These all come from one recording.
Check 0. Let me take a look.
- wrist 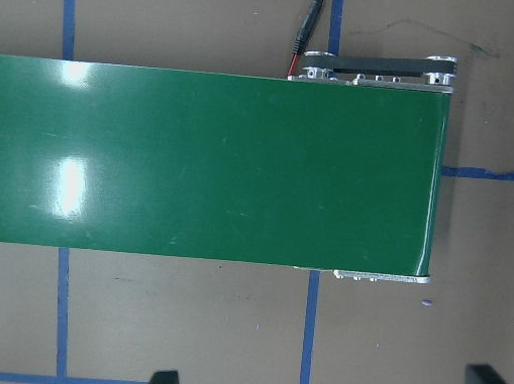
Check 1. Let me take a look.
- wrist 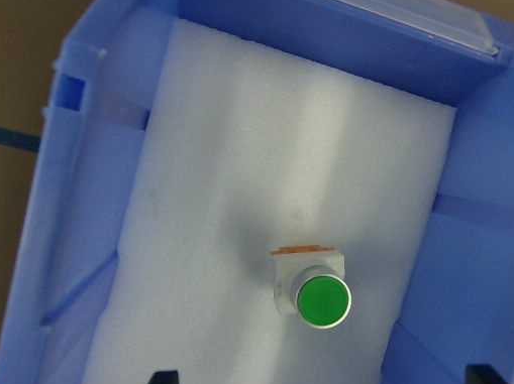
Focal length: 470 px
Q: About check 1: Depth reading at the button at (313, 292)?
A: Around 9.4 inches.
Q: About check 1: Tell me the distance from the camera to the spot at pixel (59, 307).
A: Around 7.9 inches.
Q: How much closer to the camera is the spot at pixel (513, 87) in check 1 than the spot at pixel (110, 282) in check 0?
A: 8.9 inches.
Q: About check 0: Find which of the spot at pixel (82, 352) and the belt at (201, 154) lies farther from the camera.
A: The spot at pixel (82, 352).
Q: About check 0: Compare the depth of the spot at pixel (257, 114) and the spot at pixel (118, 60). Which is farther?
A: The spot at pixel (118, 60).
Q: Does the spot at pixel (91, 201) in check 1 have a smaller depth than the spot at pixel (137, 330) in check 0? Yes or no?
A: Yes.
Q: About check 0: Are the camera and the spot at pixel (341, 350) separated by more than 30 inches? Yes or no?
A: No.
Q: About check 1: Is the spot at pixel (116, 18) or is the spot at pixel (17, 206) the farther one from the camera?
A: The spot at pixel (17, 206).
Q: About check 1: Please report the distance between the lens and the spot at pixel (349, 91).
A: Around 11.3 inches.
